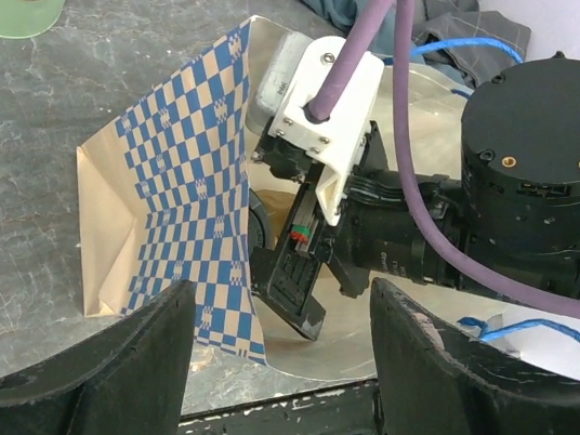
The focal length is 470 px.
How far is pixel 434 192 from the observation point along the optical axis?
0.733ft

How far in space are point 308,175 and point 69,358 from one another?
0.147m

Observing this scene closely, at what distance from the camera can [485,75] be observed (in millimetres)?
846

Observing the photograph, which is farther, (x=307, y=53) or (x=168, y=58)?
(x=168, y=58)

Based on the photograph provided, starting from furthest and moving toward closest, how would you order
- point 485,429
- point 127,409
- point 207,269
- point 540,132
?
1. point 207,269
2. point 540,132
3. point 127,409
4. point 485,429

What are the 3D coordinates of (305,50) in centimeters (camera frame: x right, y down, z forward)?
(0.6, -6.6, 18.8)

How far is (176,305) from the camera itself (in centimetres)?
12.2

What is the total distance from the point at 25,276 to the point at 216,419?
22.6 centimetres

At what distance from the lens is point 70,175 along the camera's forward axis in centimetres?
41.4

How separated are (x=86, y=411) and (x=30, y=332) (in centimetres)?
36.2

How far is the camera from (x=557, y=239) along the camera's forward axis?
0.558 feet

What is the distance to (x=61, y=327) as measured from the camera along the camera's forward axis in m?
0.387

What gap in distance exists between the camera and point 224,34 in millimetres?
549

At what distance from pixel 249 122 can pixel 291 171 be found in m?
0.026

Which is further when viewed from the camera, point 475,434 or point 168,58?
point 168,58

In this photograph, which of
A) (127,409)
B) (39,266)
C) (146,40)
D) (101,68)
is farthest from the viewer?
(146,40)

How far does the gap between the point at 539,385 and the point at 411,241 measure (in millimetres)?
160

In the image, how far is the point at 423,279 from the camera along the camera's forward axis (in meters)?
0.233

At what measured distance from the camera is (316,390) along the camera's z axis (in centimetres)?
54.6

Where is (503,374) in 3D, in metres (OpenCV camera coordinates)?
(0.035, 0.026, 0.076)

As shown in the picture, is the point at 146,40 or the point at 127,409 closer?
the point at 127,409

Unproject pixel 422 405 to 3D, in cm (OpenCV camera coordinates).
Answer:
(2.6, 3.7, 9.1)

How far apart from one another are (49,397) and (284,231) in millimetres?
166
